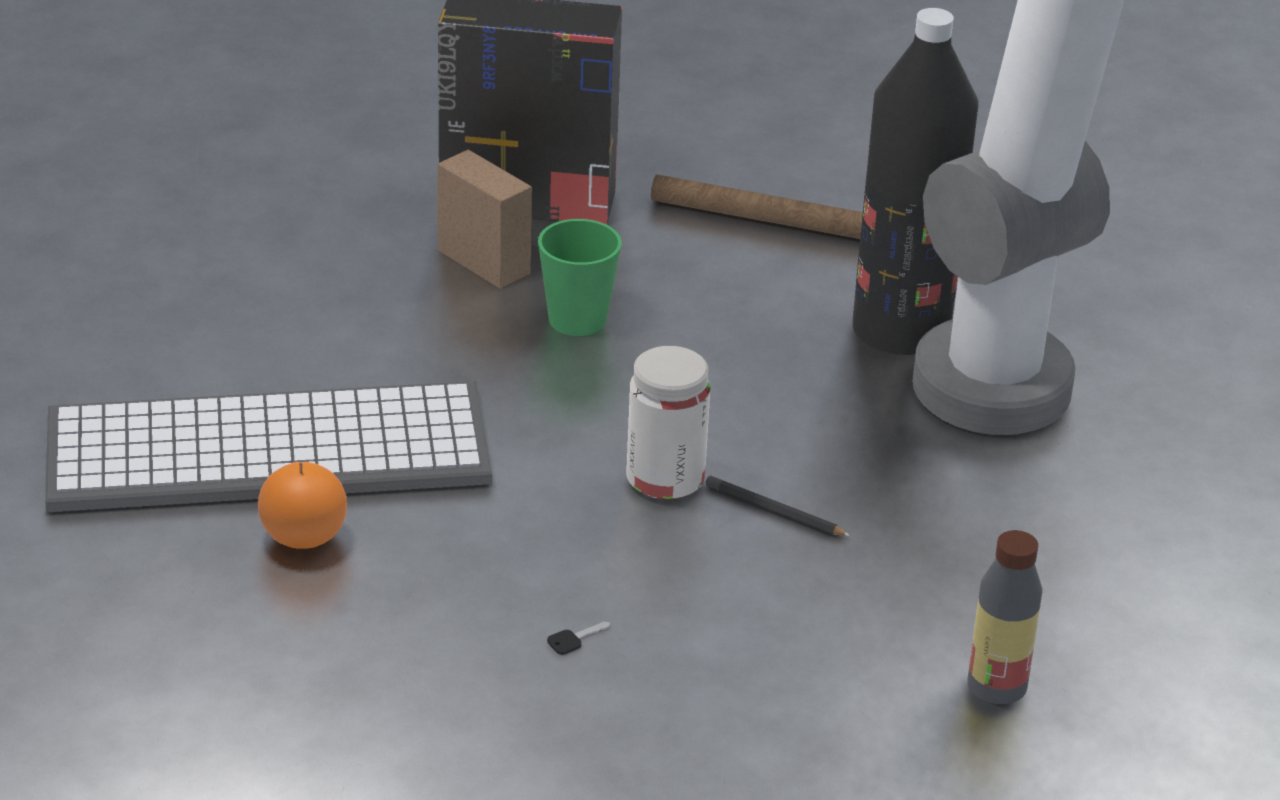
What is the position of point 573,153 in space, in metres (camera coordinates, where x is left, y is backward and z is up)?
(0.061, -2.621, 0.225)

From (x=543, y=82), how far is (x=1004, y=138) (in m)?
0.487

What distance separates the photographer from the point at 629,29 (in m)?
2.967

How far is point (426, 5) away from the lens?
9.821ft

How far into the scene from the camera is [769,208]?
8.729 ft

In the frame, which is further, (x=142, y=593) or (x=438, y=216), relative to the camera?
(x=438, y=216)

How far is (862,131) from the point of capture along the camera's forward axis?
110.94 inches

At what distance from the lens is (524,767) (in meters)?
2.076

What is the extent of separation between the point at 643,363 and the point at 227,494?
1.153 ft

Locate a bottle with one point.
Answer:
(1006, 621)

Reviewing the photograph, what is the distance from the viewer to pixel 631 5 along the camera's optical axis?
3009 millimetres

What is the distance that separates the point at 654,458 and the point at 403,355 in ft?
0.966

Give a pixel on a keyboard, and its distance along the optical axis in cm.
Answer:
(261, 443), 234.8 cm

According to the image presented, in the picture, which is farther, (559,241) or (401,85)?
(401,85)

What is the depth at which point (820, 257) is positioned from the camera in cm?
263.3

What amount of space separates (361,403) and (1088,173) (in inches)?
24.82

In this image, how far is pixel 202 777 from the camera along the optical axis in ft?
6.745

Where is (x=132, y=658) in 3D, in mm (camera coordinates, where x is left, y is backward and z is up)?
(382, -2156, -194)

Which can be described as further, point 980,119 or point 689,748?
point 980,119
